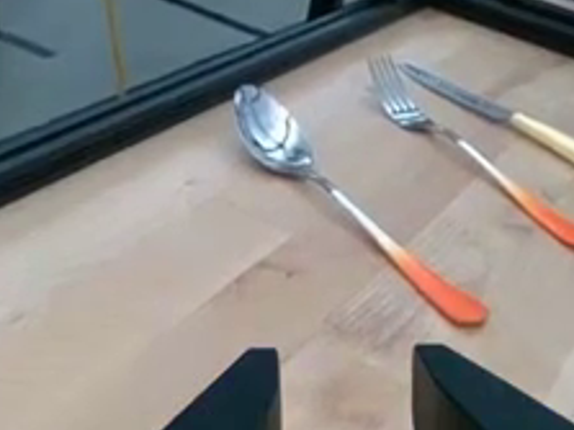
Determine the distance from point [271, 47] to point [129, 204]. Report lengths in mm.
224

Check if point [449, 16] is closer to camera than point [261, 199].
No

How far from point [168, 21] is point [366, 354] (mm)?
2653

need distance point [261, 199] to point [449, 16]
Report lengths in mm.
397

